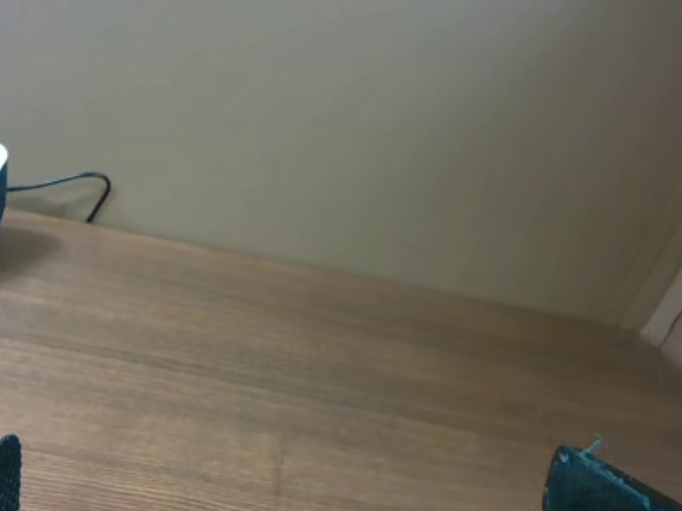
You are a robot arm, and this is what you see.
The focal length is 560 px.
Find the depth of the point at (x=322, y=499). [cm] 33.9 centimeters, roughly.
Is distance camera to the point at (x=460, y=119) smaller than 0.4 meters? no
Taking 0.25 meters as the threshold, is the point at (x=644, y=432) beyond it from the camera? yes
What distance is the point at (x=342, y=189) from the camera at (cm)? Estimated at 62.5 centimeters.
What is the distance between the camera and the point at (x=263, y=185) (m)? 0.609 meters or so.
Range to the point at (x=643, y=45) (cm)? 61.0 centimeters or so.
